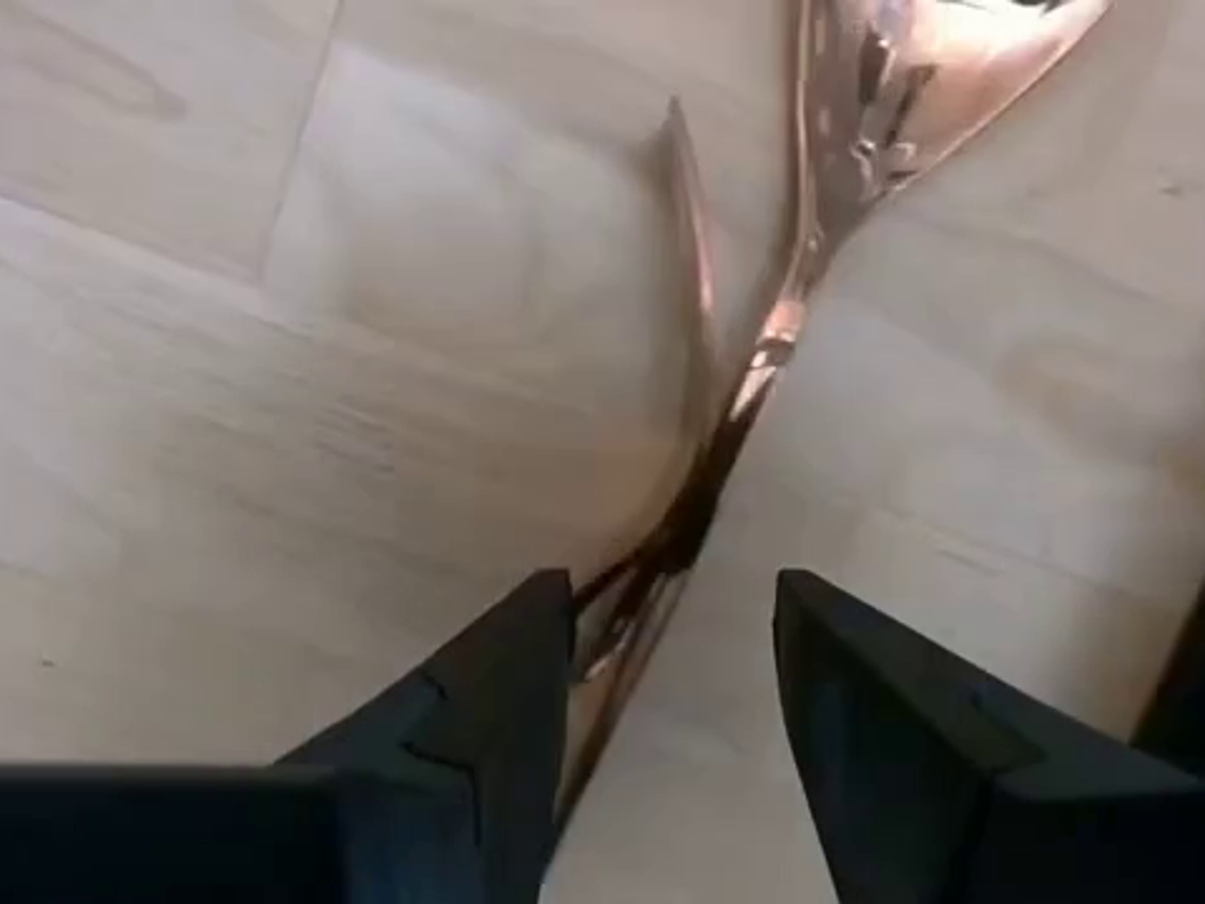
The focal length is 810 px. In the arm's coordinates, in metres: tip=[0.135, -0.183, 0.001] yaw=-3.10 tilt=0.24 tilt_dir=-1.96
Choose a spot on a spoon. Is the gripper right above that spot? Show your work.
Spoon: at (912, 74)
Where the gripper would land: (668, 581)
Gap right in the image: about 0.032 m
Gap up in the image: about 0.070 m
Image right, in the arm's axes = (cos(yaw), sin(yaw)) = (cos(-3.10), sin(-3.10)) = (-0.999, -0.042)
Image up, in the arm's axes = (-sin(yaw), cos(yaw)) = (0.042, -0.999)
Move = gap right * image right + gap up * image up = 0.032 * (-0.999, -0.042) + 0.070 * (0.042, -0.999) = (-0.029, -0.071) m
Target = tip + move = (0.135, -0.183) + (-0.029, -0.071) = (0.106, -0.254) m
Distance to move = sqrt((-0.029)^2 + (-0.071)^2) = 0.077 m
Lined up (within 0.02 m)? 0.077 >= 0.02, so no
